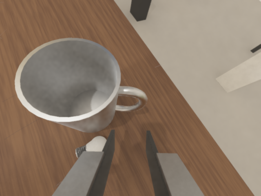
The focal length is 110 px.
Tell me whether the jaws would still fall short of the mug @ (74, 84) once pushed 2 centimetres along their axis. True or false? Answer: True
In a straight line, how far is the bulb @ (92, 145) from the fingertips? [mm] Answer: 61 millimetres
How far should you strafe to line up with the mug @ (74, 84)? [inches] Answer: Left 3.2 inches
